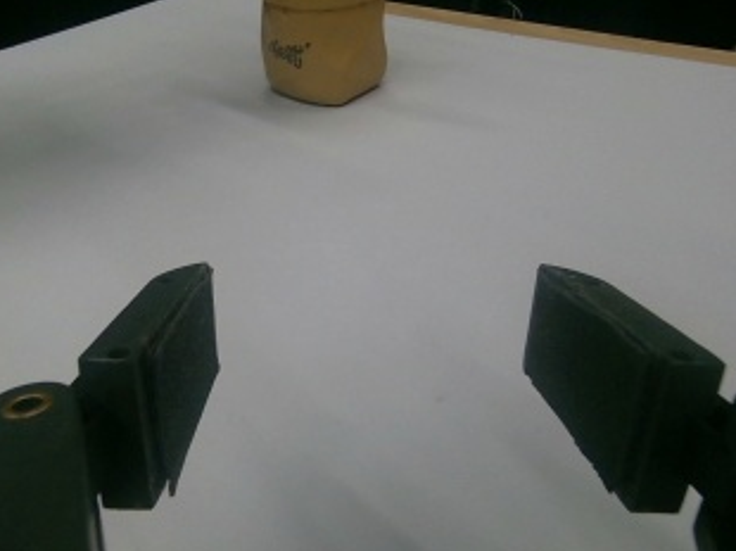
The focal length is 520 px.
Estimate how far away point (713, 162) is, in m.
0.243
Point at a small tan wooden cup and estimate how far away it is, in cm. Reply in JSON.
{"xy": [321, 43], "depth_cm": 30.4}
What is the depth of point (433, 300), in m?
0.195
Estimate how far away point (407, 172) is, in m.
0.265
